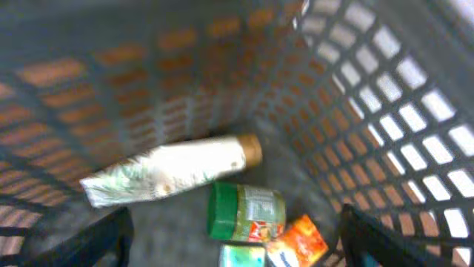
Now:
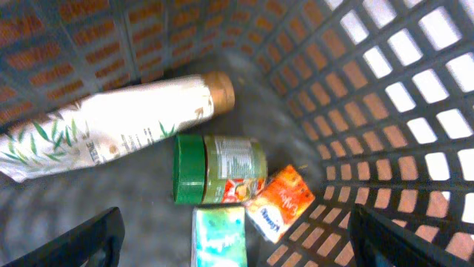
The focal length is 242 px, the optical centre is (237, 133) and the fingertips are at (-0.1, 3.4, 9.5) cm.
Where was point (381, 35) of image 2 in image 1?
[374, 117]
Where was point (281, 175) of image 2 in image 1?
[298, 223]
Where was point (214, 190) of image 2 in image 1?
[242, 229]
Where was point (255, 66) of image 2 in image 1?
[279, 130]
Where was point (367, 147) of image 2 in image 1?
[372, 203]
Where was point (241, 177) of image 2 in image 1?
[264, 221]
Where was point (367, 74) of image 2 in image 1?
[367, 144]
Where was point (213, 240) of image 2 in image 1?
out of view
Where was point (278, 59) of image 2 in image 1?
[297, 127]
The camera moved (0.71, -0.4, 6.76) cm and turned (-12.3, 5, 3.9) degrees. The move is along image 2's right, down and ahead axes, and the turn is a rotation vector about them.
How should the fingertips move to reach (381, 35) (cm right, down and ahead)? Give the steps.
Same point in image 1: (374, 117)
Lens distortion: small
Without the rotation = (374, 117) rotated by (12.3, -5, -3.9) degrees = (349, 56)
Parallax in x = 349 − 381 = -32 px
Pixels from centre = 349 − 237 = 112 px
Depth = (focal length × move right − pixels from centre × move ahead) ÷ parallax = (242 × 0.71 − 112 × 6.76) ÷ (-32) = (171.82 − 757.12) ÷ (-32) = -585.3 ÷ (-32) = 18.3 cm
Right of the camera ≈ 11.1 cm
Down from the camera ≈ -7.5 cm
From the fingertips = (right, down, depth) − fingertips = (11.1, -7.5, 18.3) − (-0.1, 3.4, 9.5) = (11.2, -10.9, 8.8) cm
If I closed now, would that point be between the fingertips? no
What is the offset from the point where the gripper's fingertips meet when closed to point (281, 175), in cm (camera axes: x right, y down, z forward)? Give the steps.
Same point in image 1: (298, 223)
Lens distortion: small, but the point shifts too little to triangulate reliably
Depth by eye ≈ 28.2 cm
Right of the camera = (x − centre x) × depth ÷ focal length = (281 − 237) × 28.2 ÷ 242 = 5.1 cm
Down from the camera = (y − centre y) × depth ÷ focal length = (175 − 133) × 28.2 ÷ 242 = 4.9 cm
From the fingertips = (right, down, depth) − fingertips = (5.1, 4.9, 28.2) − (-0.1, 3.4, 9.5) = (5.2, 1.5, 18.7) cm
If I closed now, would that point be between the fingertips? no
